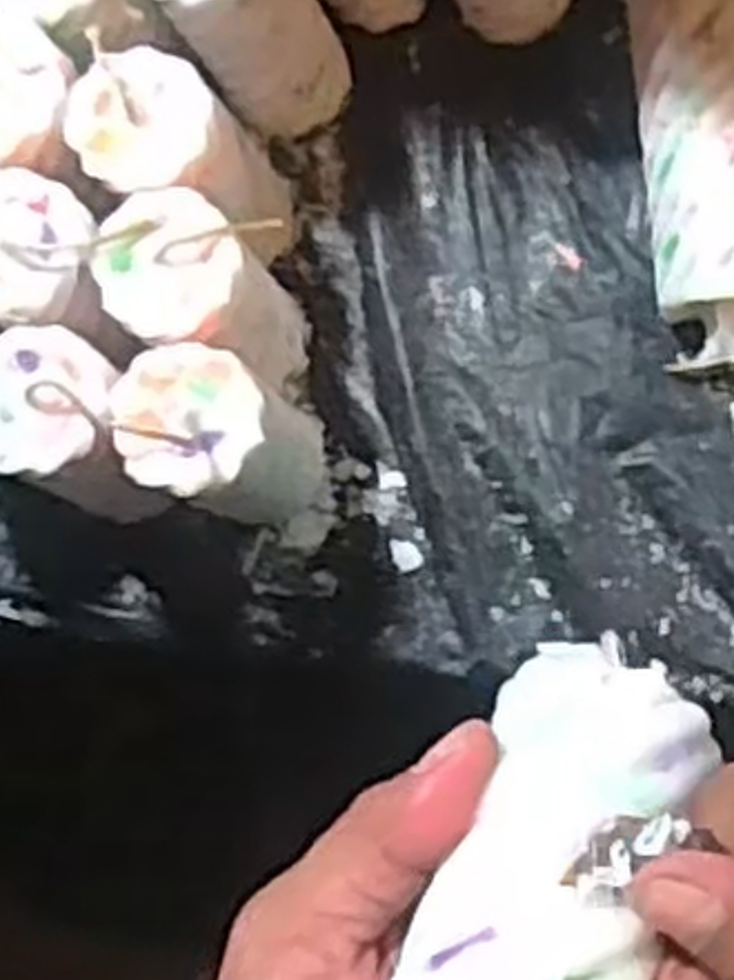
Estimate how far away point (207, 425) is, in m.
0.54
